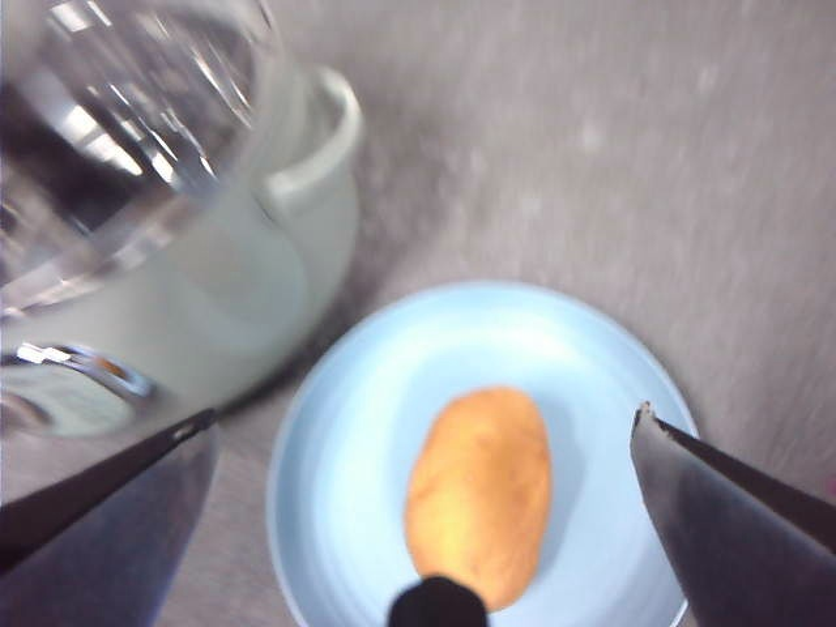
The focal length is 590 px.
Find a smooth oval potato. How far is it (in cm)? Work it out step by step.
Position in the image: (480, 483)
Edge pixels: (412, 478), (548, 510)
Apparent size = √((548 − 412)² + (510 − 478)²) = 140 px
True size ≈ 5.7 cm
Depth = focal length × true size ÷ apparent size = 590 × 5.7 ÷ 140 = 24.0 cm
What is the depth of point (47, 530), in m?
0.079
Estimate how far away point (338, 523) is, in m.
0.293
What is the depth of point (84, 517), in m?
0.084
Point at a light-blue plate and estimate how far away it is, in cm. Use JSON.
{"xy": [349, 440], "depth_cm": 31.4}
